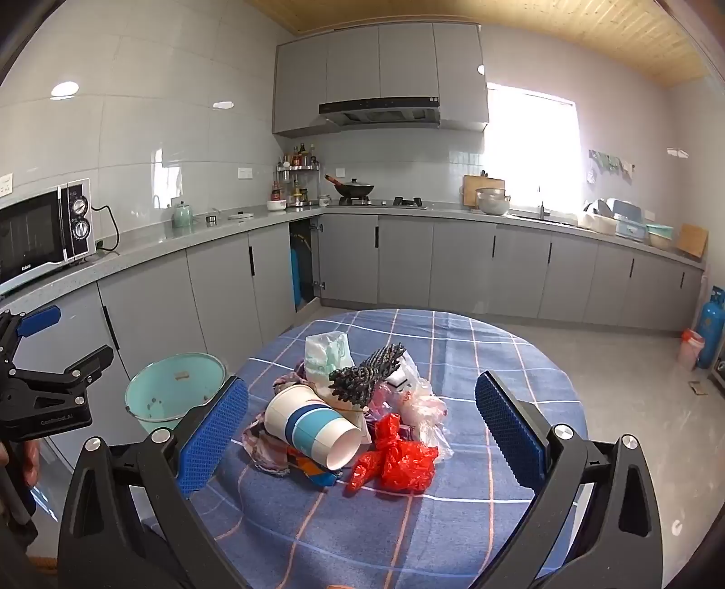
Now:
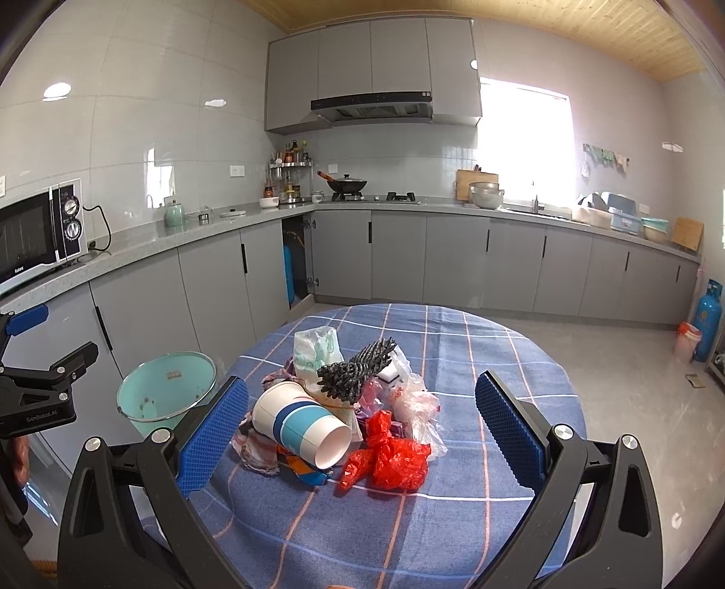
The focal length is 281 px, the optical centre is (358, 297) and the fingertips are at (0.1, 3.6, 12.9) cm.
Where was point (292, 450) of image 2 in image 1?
[304, 451]
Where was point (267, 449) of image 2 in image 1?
[278, 450]
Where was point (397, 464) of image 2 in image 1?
[406, 465]
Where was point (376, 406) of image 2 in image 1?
[384, 409]
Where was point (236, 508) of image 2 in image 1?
[246, 507]
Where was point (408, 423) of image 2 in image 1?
[415, 427]
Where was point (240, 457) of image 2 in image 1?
[251, 458]
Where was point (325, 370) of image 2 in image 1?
[337, 374]
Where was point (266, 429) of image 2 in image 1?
[278, 431]
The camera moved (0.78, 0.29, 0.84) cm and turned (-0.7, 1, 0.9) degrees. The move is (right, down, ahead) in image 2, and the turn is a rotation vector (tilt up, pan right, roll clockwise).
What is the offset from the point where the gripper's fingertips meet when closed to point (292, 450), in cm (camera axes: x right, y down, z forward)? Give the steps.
In image 1: (304, 451)
Lens distortion: too large to triangulate
Depth ≈ 23.5 cm
Right of the camera ≈ -6.3 cm
Down from the camera ≈ 14.7 cm
From the fingertips = (right, down, depth) - fingertips = (-6.3, 14.7, 23.5) - (0.1, 3.6, 12.9) = (-6.4, 11.1, 10.6) cm
Between the fingers? no
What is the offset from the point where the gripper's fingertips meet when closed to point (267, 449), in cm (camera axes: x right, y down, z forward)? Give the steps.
In image 1: (278, 450)
Lens distortion: too large to triangulate
Depth ≈ 27.1 cm
Right of the camera ≈ -10.2 cm
Down from the camera ≈ 17.2 cm
From the fingertips = (right, down, depth) - fingertips = (-10.2, 17.2, 27.1) - (0.1, 3.6, 12.9) = (-10.3, 13.6, 14.2) cm
Between the fingers? no
